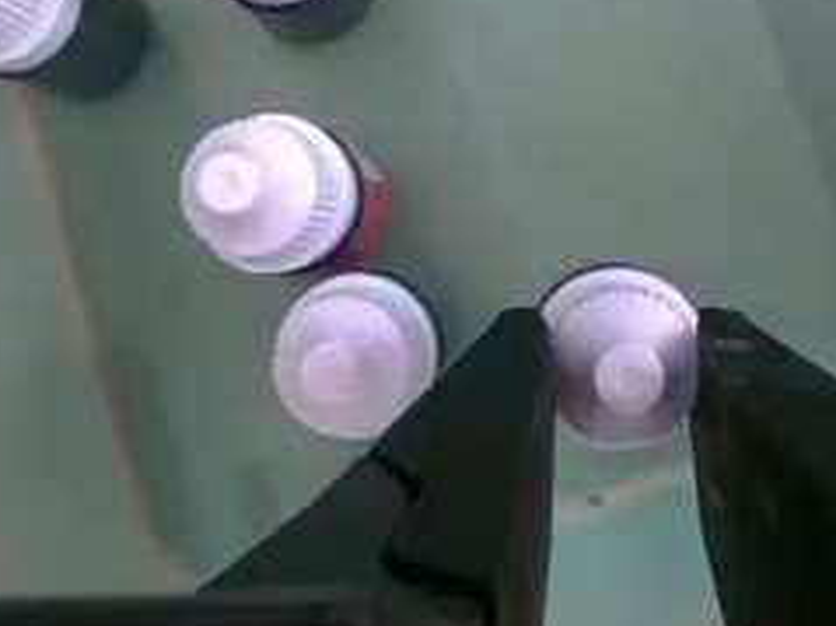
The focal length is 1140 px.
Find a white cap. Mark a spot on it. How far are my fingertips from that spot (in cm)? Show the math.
Where the fingertips would meet: at (631, 355), depth ≈ 10.9 cm
White cap: at (358, 337), depth ≈ 12.6 cm
Ahead = object depth − fingertip depth = 12.6 − 10.9 = 1.7 cm
Right of the fingertips ≈ -2.8 cm
Down from the fingertips ≈ 0.1 cm
Distance = √(ahead² + right² + down²) = √(1.7² + (-2.8)² + 0.1²) = 3.3 cm
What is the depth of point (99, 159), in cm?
16.2
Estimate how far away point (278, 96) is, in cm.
16.3
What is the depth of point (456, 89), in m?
0.162
